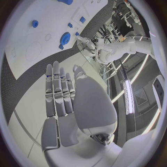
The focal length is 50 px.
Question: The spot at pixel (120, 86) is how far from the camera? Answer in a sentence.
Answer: From where the picture was taken, the spot at pixel (120, 86) is about 1999 mm away.

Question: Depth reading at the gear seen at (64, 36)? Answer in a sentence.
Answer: Measured from the camera, the gear seen at (64, 36) is 172 mm away.

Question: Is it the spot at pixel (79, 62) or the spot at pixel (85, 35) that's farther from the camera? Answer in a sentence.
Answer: Looking at the spot at pixel (79, 62) and the spot at pixel (85, 35), the one further back is the spot at pixel (79, 62).

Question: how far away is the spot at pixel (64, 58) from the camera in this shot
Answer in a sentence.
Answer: Measured from the camera, the spot at pixel (64, 58) is 408 mm away.

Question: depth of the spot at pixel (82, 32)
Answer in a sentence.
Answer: The z-distance from the camera to the spot at pixel (82, 32) is 270 mm.

